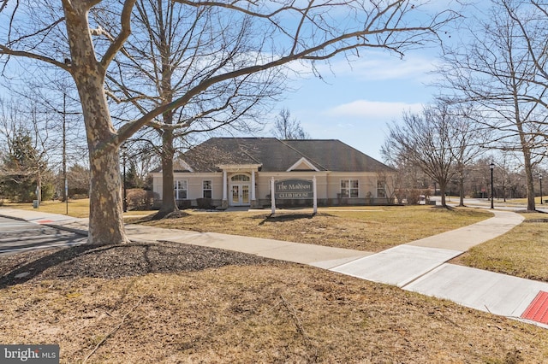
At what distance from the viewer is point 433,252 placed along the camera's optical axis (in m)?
7.46

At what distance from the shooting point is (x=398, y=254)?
736cm

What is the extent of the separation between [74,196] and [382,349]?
5534cm

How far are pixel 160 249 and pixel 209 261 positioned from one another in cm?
113

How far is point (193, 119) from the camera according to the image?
8.98 m

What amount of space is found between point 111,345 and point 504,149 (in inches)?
429

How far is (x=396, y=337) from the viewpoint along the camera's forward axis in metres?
3.23

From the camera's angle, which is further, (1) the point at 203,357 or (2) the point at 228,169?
(2) the point at 228,169

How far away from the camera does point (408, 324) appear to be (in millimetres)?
3557

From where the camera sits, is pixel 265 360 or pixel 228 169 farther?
pixel 228 169

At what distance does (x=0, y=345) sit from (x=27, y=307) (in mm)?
905

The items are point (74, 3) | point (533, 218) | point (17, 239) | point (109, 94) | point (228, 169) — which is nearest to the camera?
point (74, 3)

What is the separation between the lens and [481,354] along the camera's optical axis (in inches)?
116

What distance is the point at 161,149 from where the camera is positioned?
15.2m

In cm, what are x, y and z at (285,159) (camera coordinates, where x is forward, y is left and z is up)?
(3006, -107, 211)

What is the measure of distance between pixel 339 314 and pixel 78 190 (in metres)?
55.1

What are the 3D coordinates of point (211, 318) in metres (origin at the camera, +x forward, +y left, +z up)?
(3.66, 0.70, -1.55)

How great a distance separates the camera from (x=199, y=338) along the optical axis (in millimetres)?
3211

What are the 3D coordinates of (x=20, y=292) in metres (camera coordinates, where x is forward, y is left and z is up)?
(4.29, 3.36, -1.47)

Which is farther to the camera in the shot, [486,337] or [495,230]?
[495,230]

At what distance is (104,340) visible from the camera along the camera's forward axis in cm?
317

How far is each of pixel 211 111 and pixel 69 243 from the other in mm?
5549

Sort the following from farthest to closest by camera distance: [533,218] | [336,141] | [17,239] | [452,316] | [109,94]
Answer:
[336,141]
[533,218]
[17,239]
[109,94]
[452,316]
